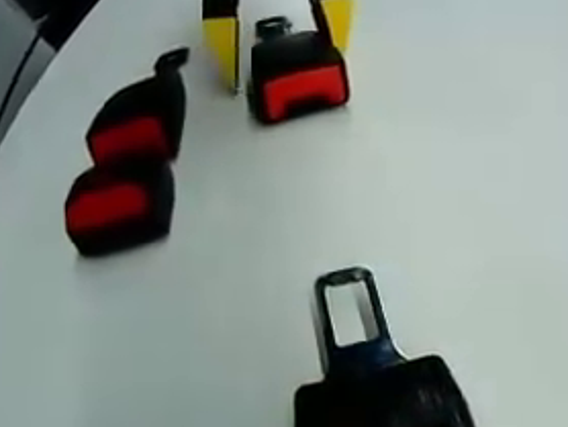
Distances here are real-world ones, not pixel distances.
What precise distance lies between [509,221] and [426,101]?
97 millimetres

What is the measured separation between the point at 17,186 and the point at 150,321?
0.621 ft

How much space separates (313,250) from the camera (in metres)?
0.174

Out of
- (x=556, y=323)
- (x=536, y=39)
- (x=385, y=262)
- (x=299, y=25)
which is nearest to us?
(x=556, y=323)

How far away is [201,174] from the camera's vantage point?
224 millimetres

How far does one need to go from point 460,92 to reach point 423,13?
0.132 m

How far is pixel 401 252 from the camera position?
0.164 metres

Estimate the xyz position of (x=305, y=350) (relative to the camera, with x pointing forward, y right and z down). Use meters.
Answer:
(0.145, 0.007, 0.047)

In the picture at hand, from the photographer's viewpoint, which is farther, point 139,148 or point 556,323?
point 139,148

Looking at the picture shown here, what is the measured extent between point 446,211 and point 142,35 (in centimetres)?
37.7

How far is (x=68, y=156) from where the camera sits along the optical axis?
0.915 ft

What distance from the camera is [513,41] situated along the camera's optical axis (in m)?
0.270

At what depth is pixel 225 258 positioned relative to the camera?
0.597 ft

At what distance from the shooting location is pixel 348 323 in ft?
0.477

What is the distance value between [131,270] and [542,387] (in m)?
0.175

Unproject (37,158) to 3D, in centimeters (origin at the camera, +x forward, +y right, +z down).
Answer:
(29.2, -19.1, -4.7)

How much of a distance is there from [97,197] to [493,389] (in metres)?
0.177

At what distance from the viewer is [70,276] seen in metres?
0.198

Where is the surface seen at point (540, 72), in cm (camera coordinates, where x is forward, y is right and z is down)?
(23.8, 16.2, -9.9)

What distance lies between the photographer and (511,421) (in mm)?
110

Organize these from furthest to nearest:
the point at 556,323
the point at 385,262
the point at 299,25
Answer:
the point at 299,25, the point at 385,262, the point at 556,323

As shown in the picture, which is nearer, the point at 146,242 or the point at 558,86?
the point at 146,242
